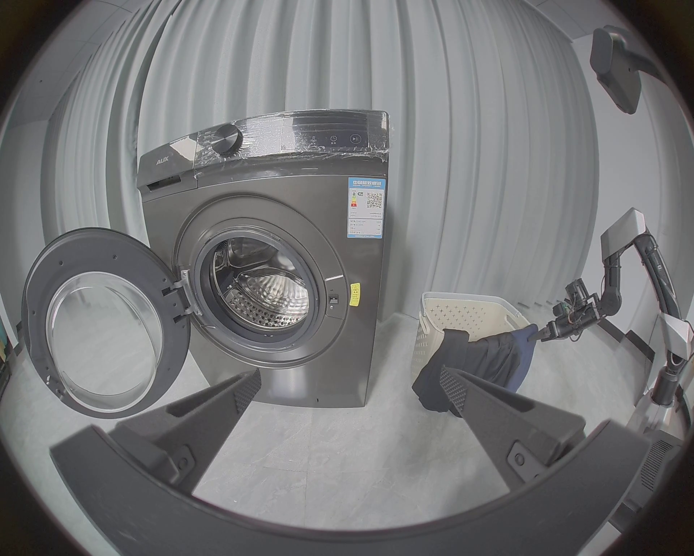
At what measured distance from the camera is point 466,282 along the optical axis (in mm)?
1078

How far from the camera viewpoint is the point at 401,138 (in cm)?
69.3

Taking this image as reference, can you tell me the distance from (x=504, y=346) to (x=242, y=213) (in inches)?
29.57

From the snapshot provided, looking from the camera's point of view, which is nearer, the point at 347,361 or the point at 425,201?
the point at 347,361

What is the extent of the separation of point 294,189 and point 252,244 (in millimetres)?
430

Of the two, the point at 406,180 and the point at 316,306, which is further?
the point at 406,180

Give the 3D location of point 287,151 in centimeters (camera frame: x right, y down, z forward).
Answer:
(-10.1, -21.5, 27.7)

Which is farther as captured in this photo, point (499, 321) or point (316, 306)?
point (499, 321)

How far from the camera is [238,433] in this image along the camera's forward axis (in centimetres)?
46.7

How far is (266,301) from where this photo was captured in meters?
0.683

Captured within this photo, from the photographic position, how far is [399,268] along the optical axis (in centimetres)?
101.1

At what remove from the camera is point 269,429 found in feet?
1.650

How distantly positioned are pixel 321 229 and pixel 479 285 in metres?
1.132

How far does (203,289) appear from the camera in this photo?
41.1 cm

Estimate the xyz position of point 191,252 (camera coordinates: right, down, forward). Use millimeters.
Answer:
(-369, -60, 366)

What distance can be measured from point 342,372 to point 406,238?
0.757 metres

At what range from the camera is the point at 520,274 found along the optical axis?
3.397 feet
